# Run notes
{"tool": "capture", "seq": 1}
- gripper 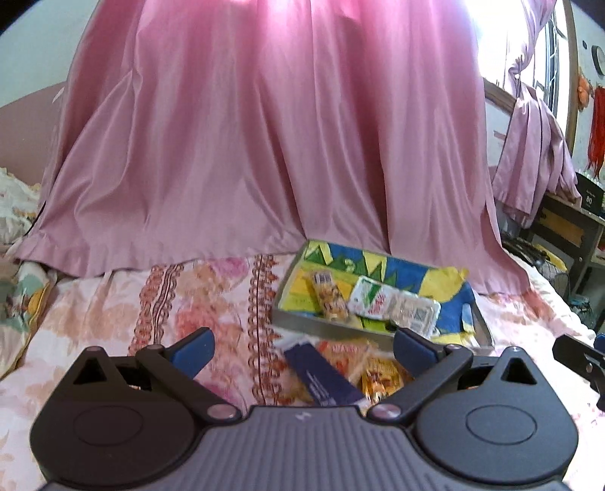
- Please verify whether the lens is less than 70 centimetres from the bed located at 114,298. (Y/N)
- Y
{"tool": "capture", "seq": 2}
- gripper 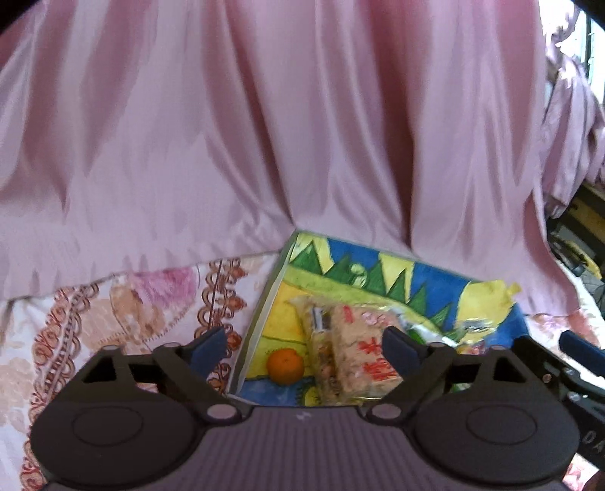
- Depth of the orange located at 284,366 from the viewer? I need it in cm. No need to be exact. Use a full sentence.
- The orange located at 284,366 has a depth from the camera of 23 centimetres.
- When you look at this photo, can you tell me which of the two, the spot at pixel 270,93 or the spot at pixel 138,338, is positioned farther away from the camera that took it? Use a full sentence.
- Ranking the spot at pixel 270,93 and the spot at pixel 138,338 by depth, the farther comes out as the spot at pixel 270,93.
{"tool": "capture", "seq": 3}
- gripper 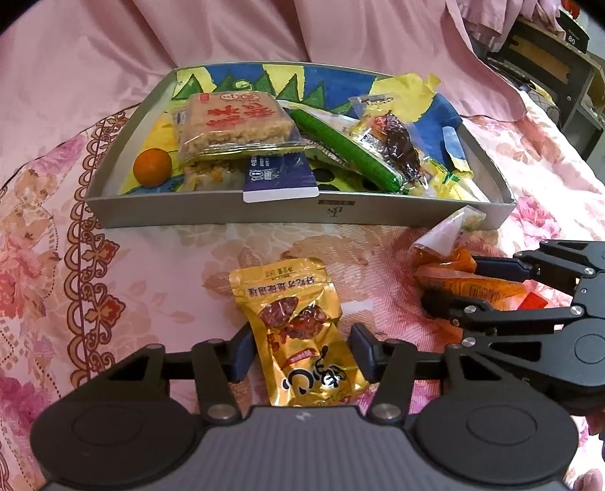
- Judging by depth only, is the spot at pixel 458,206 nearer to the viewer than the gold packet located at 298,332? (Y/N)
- N
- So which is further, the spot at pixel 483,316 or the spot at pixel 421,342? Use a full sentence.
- Comparing the spot at pixel 421,342 and the spot at pixel 483,316, the more distant object is the spot at pixel 421,342.
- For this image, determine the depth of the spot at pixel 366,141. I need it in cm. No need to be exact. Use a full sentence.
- The z-distance from the camera to the spot at pixel 366,141 is 22 centimetres.
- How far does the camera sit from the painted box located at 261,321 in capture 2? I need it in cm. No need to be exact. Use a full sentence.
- From the lens, the painted box located at 261,321 in capture 2 is about 28 centimetres away.
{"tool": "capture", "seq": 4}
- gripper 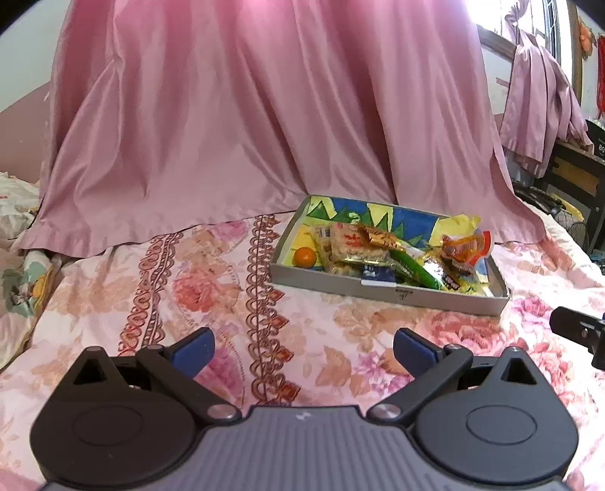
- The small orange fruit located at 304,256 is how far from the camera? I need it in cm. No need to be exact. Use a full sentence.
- From where the picture was taken, the small orange fruit located at 304,256 is about 41 centimetres away.
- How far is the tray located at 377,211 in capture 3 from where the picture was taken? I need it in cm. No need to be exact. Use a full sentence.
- The camera depth at the tray located at 377,211 in capture 3 is 19 centimetres.
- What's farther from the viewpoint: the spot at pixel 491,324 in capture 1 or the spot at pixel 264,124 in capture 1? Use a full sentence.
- Out of the spot at pixel 491,324 in capture 1 and the spot at pixel 264,124 in capture 1, the one further from the camera is the spot at pixel 264,124 in capture 1.
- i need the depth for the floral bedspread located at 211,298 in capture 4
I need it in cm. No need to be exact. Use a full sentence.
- From the lens, the floral bedspread located at 211,298 in capture 4 is about 35 centimetres away.
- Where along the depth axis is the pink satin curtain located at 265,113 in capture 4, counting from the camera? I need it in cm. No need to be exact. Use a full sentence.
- Along the camera's viewing axis, the pink satin curtain located at 265,113 in capture 4 is 54 centimetres out.
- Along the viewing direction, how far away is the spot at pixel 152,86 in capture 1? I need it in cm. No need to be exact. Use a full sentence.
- The spot at pixel 152,86 in capture 1 is at a depth of 40 centimetres.
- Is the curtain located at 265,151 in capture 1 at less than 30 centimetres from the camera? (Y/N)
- N
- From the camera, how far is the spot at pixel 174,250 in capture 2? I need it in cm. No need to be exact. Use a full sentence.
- The photo places the spot at pixel 174,250 in capture 2 at a depth of 33 centimetres.
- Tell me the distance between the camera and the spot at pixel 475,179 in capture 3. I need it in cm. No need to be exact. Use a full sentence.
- The spot at pixel 475,179 in capture 3 lies at roughly 24 centimetres from the camera.
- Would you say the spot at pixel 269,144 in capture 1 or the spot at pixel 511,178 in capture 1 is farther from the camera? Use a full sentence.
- When the spot at pixel 269,144 in capture 1 and the spot at pixel 511,178 in capture 1 are compared by camera distance, the farther is the spot at pixel 511,178 in capture 1.
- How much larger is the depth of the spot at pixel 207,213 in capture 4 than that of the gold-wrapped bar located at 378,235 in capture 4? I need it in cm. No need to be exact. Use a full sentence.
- From the camera, the spot at pixel 207,213 in capture 4 is more distant than the gold-wrapped bar located at 378,235 in capture 4 by 15 centimetres.
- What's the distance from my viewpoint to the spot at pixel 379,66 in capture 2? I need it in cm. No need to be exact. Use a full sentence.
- The spot at pixel 379,66 in capture 2 appears at a camera distance of 34 centimetres.
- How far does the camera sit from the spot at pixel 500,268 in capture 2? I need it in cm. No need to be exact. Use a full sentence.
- From where the picture was taken, the spot at pixel 500,268 in capture 2 is about 45 centimetres away.
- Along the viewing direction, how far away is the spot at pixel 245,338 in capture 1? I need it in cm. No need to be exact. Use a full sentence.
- In camera coordinates, the spot at pixel 245,338 in capture 1 has a depth of 37 centimetres.
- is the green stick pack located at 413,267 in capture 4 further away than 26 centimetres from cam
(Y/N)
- Y
